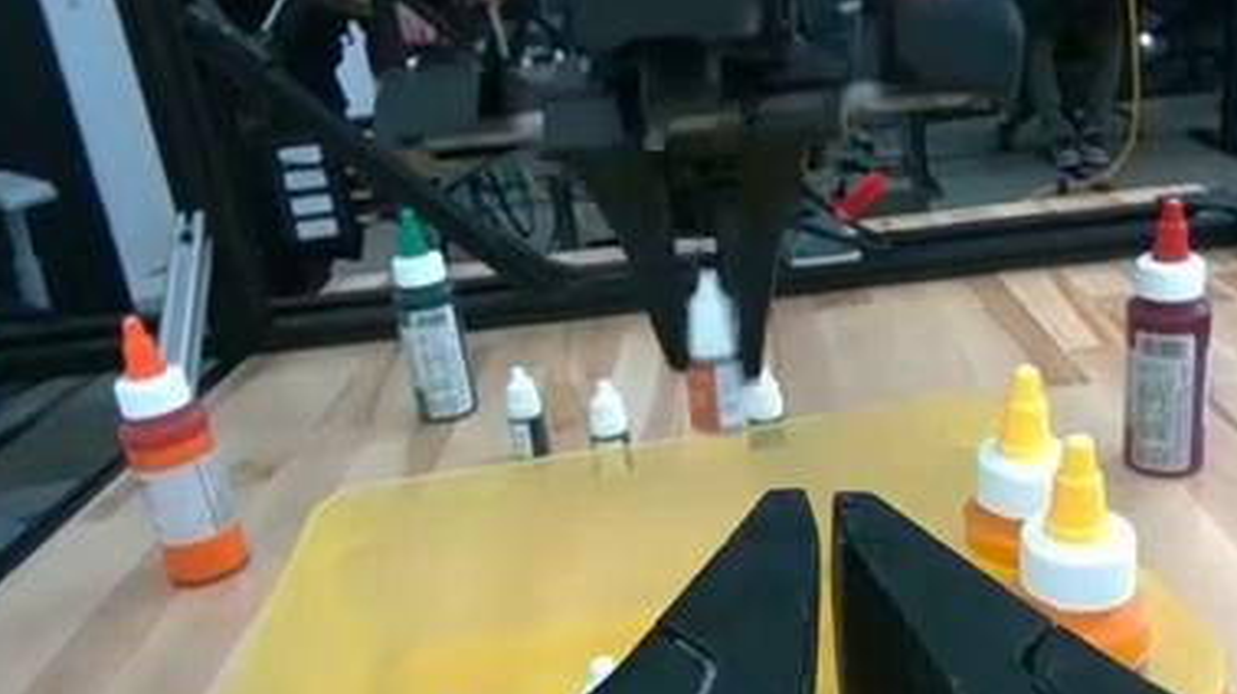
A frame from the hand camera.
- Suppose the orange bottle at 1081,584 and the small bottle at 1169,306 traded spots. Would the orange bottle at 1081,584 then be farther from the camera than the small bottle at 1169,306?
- Yes
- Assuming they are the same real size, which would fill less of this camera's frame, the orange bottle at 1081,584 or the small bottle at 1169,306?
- The small bottle
